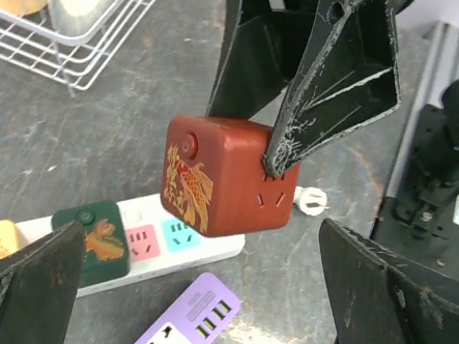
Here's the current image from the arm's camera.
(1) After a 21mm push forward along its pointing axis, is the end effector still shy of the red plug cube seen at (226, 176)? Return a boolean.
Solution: True
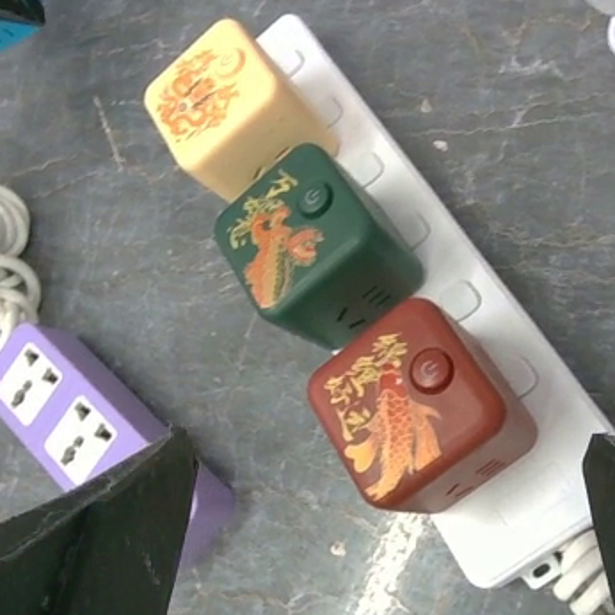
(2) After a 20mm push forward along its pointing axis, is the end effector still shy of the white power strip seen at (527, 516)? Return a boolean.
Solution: True
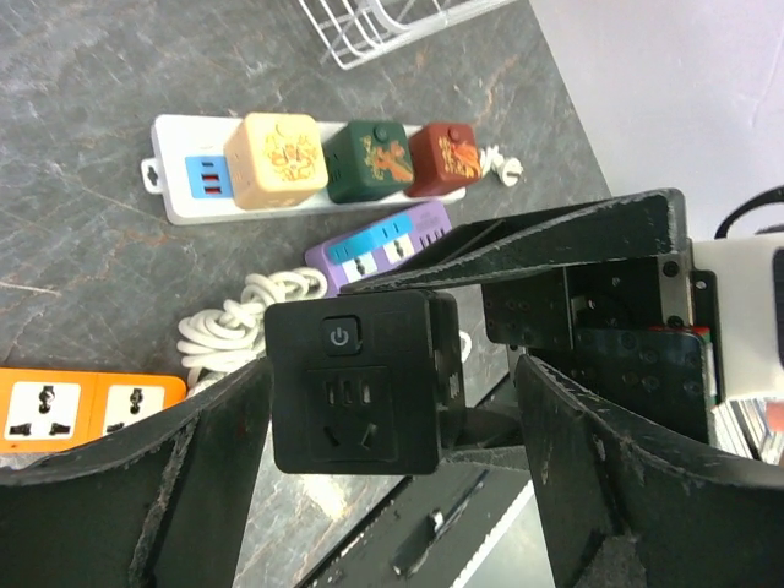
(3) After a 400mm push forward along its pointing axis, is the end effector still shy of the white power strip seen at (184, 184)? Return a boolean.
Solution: False
